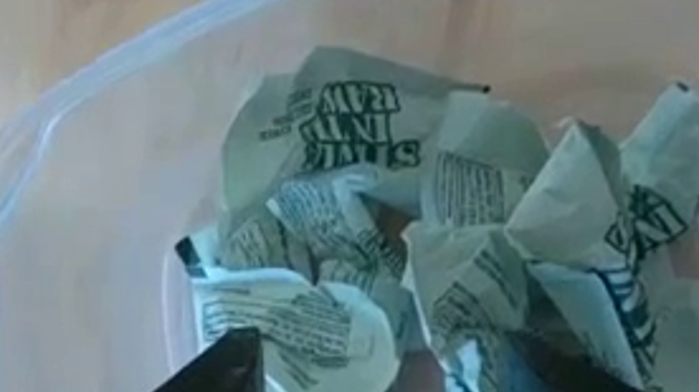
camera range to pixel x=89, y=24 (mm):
209
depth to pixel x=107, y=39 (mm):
206
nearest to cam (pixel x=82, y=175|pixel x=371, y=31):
pixel x=371, y=31
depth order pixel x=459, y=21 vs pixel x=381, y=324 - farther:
pixel x=459, y=21
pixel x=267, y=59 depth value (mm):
185
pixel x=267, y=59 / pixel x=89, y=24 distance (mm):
56
